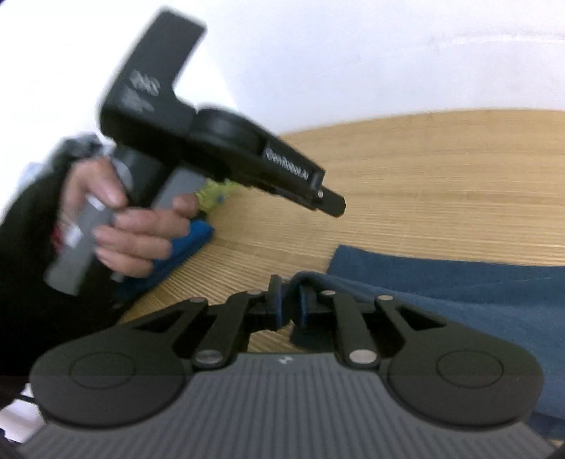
Between pixel <253, 303> and pixel <117, 242>, the more distant from the lens is pixel <117, 242>.
Between pixel <356, 443> and pixel <209, 313>, the more distant from the lens is pixel <209, 313>.
Between pixel <135, 329> and pixel <85, 381>, the more distant from the lens is pixel <135, 329>.
The scene depth at pixel <187, 412> is 42mm.
The distance of pixel <253, 303> from pixel <187, 412> is about 59mm.
